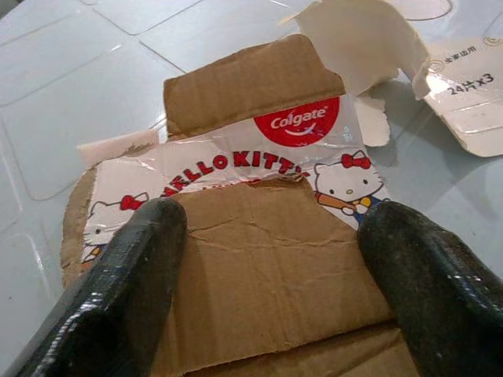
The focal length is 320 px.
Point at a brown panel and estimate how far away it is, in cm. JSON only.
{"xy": [267, 267], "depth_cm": 9.7}
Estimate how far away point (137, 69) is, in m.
0.213
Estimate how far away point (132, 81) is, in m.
0.204
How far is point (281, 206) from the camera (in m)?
0.111
